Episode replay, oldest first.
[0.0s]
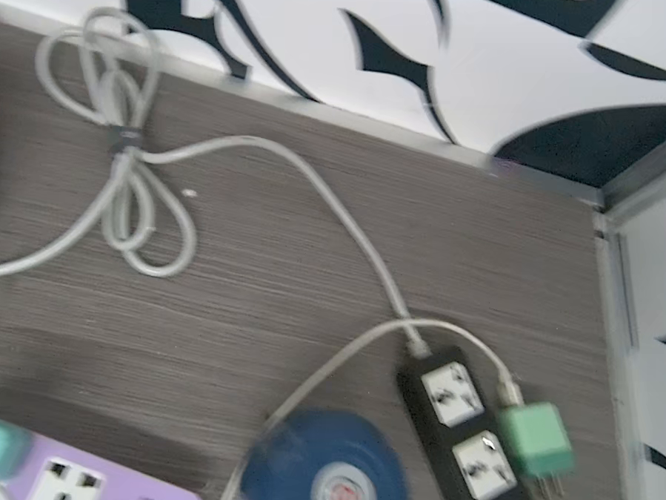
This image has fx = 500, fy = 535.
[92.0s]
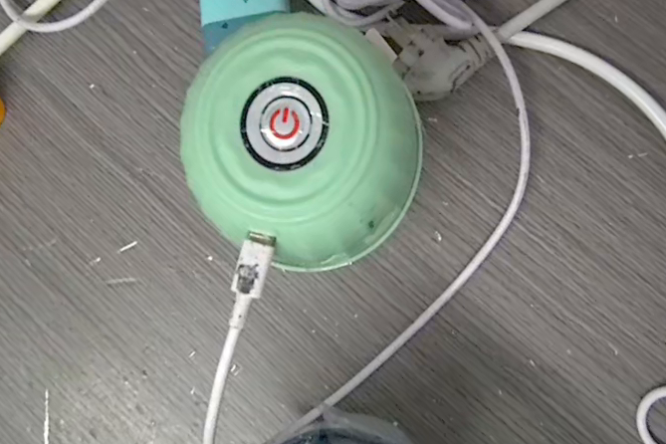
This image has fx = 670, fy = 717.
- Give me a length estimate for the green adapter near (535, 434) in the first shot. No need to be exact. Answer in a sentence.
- Taking its longest dimension, the green adapter near (535, 434) in the first shot measures about 7 cm.
